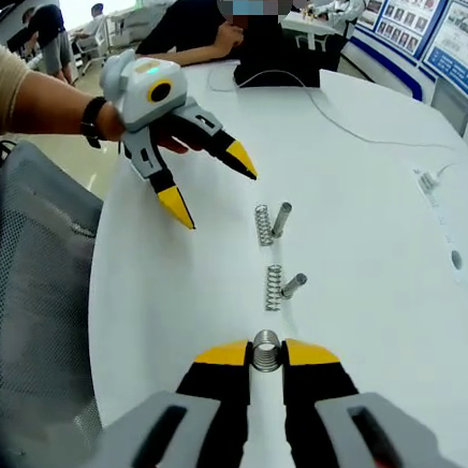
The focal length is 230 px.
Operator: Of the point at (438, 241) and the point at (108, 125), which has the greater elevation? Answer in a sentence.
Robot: It's the point at (108, 125).
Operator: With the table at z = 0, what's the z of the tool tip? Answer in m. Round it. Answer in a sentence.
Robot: The tips are 0.11m up.
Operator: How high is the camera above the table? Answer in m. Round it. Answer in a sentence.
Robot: The camera is at 0.25m.
